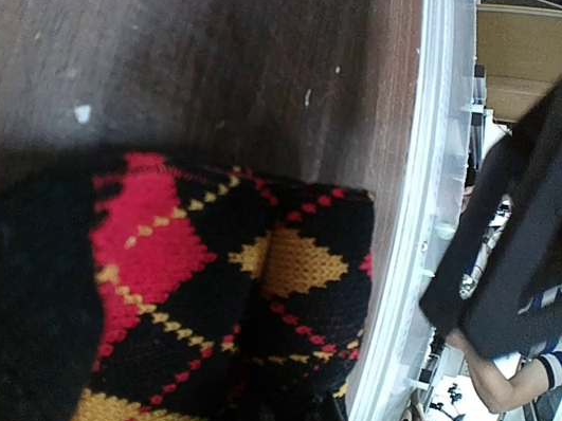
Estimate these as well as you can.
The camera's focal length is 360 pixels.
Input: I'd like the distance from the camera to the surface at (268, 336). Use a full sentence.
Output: The z-distance from the camera to the surface at (268, 336) is 7.6 cm.
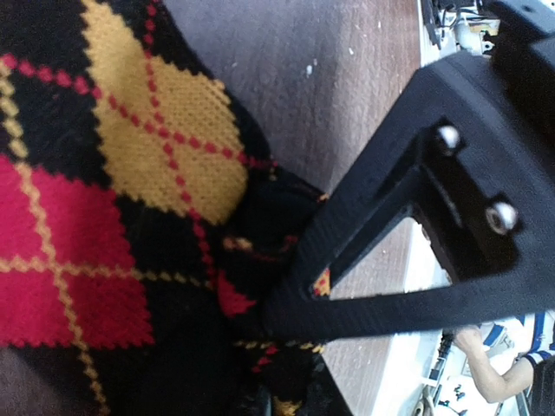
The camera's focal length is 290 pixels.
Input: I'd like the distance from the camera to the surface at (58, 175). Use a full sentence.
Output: The z-distance from the camera to the surface at (58, 175) is 3.7 cm.
